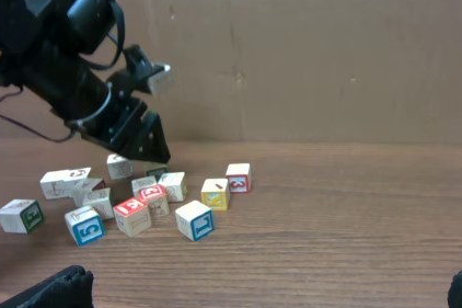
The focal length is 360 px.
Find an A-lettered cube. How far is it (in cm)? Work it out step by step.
Pixel: (84, 225)
Edges: (78, 208), (91, 240)
Span in the image = sqrt((91 - 78)**2 + (240 - 208)**2) = 35 px
Physical span ~ 4.1 cm
Depth = focal length * physical span / span in the image = 360 * 4.1 / 35 = 42.2 cm
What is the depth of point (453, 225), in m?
0.403
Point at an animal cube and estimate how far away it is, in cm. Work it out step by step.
Pixel: (19, 216)
Edges: (20, 200), (20, 232)
Span in the image = 232 - 200 = 32 px
Physical span ~ 4.0 cm
Depth = focal length * physical span / span in the image = 360 * 4.0 / 32 = 45.0 cm
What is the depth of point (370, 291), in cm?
32.4
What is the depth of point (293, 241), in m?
0.393
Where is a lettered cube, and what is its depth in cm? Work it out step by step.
Pixel: (131, 212)
Edges: (117, 224), (148, 209)
Span in the image = sqrt((148 - 117)**2 + (224 - 209)**2) = 34 px
Physical span ~ 3.9 cm
Depth = focal length * physical span / span in the image = 360 * 3.9 / 34 = 41.3 cm
